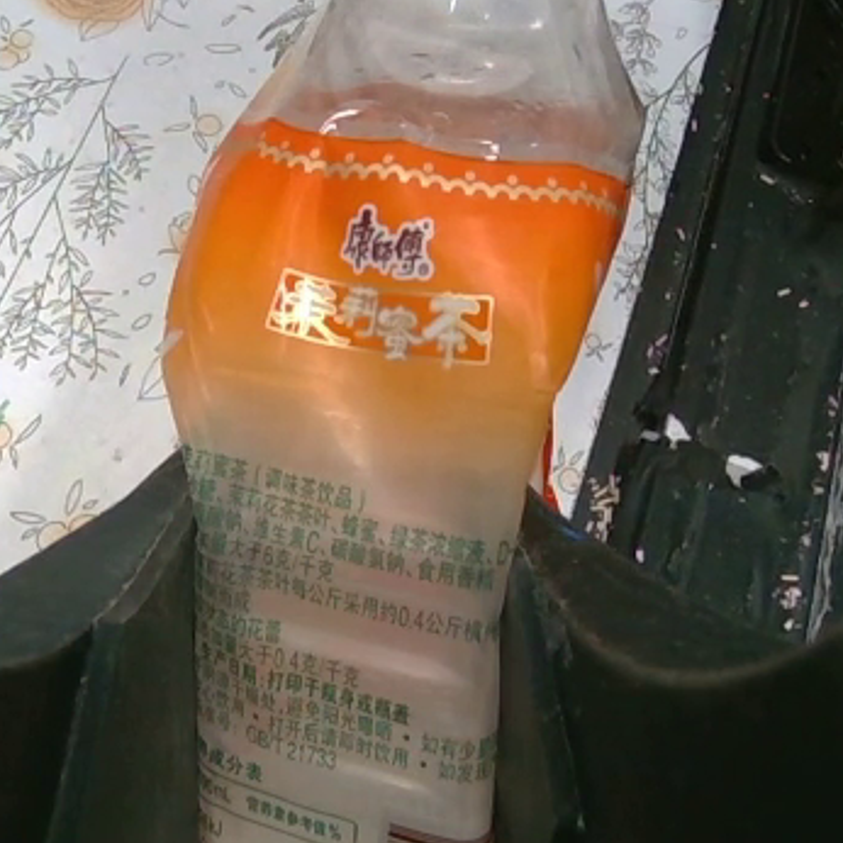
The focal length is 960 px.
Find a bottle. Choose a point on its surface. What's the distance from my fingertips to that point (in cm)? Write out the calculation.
Where the fingertips would meet: at (344, 451), depth ≈ 14.9 cm
Bottle: at (412, 203), depth ≈ 9.7 cm
Ahead = object depth − fingertip depth = 9.7 − 14.9 = -5.2 cm
Right of the fingertips ≈ 0.7 cm
Down from the fingertips ≈ -3.1 cm
Total distance = √(ahead² + right² + down²) = √((-5.2)² + 0.7² + (-3.1)²) = 6.1 cm
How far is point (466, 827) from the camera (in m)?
0.100
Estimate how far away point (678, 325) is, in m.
0.357
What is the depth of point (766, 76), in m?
0.402
